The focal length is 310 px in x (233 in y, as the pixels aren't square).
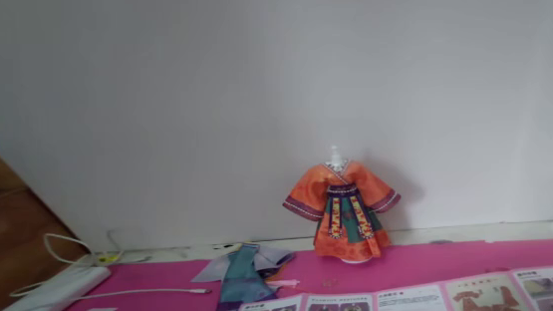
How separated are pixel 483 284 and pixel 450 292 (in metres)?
0.05

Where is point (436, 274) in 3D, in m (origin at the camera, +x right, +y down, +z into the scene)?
(0.242, 0.247, 0.417)

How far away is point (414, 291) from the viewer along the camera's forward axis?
37.8 centimetres

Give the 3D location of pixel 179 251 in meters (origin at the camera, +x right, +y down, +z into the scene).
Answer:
(-0.196, 0.263, 0.709)

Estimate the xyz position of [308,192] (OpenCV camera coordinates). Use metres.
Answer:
(0.046, 0.074, 0.496)

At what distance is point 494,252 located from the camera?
0.44 m

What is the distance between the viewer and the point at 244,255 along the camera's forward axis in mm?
592

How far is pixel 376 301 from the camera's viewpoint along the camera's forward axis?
385 millimetres

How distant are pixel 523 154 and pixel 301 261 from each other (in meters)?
0.48

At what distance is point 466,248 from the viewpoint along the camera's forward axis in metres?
0.47

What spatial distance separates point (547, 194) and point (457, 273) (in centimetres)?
28.3

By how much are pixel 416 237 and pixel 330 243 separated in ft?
0.63

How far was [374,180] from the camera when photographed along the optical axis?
470 mm

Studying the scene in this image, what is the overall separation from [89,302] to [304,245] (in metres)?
0.35

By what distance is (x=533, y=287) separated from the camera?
0.30 metres

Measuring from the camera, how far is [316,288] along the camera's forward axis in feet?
1.52

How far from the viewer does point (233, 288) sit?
0.49 meters
